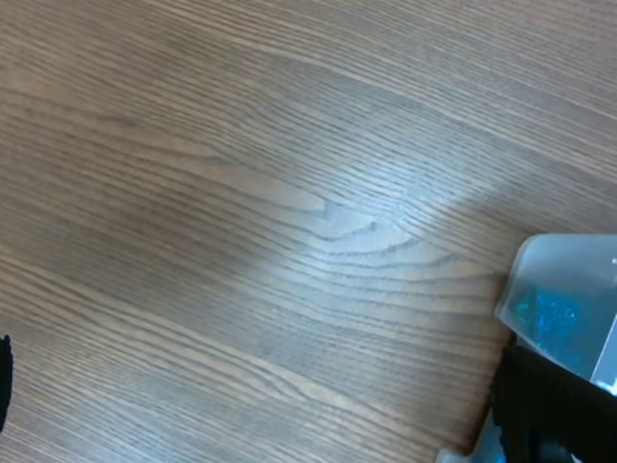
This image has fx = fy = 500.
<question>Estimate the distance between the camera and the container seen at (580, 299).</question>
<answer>11.4 inches</answer>
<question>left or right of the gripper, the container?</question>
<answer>Right</answer>
